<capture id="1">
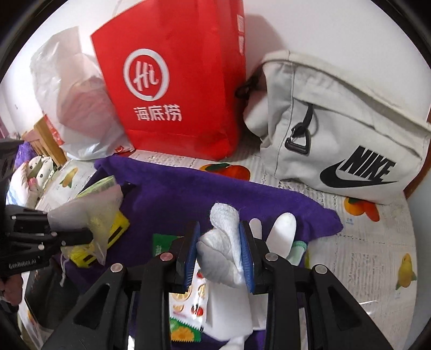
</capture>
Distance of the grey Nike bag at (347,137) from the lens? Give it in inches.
5.8
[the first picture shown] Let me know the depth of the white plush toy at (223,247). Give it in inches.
4.1
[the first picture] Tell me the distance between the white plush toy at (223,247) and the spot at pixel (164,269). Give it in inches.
1.8
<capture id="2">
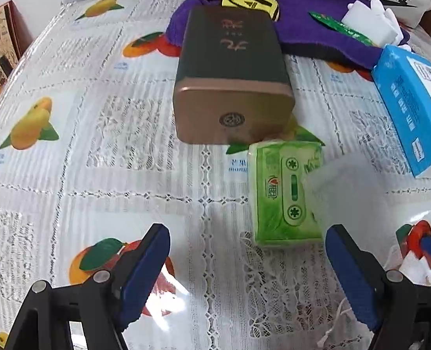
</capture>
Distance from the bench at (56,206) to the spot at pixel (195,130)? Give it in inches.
5.2
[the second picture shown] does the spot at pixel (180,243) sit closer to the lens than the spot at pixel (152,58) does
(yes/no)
Yes.
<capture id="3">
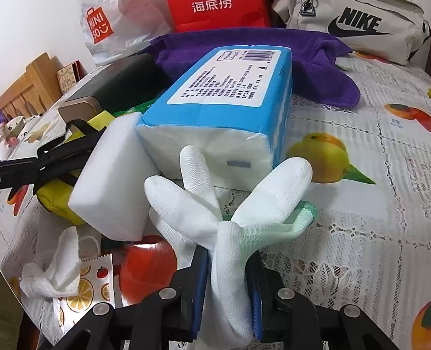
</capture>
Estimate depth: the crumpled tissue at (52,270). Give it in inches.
5.1
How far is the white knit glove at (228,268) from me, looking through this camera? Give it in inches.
3.4
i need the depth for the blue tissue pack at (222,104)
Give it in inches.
4.9
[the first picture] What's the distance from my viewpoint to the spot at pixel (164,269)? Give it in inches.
2.7
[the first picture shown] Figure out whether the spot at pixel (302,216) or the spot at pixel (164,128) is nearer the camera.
spot at pixel (302,216)
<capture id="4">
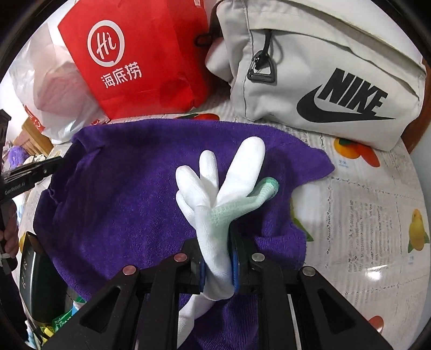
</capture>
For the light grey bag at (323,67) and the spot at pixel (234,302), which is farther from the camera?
light grey bag at (323,67)
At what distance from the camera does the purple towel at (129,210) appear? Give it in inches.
6.3
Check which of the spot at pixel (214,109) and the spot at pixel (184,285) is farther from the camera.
spot at pixel (214,109)
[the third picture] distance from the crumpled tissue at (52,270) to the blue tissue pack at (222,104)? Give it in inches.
7.1
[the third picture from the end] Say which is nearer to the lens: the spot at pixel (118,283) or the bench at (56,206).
spot at pixel (118,283)
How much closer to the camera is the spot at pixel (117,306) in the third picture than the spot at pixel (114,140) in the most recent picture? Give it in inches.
3.8
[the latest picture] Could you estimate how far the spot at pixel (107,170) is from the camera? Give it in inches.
7.8
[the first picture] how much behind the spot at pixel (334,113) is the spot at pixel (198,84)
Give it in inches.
1.4
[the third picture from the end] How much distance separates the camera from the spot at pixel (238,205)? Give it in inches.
6.8
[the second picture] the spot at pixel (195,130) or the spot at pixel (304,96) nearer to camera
spot at pixel (195,130)
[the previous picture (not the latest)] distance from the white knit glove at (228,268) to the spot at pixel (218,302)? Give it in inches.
0.7
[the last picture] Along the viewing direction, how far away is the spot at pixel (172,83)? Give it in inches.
7.6
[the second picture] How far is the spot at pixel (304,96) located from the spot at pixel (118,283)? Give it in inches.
9.0
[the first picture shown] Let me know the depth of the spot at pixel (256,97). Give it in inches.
8.7
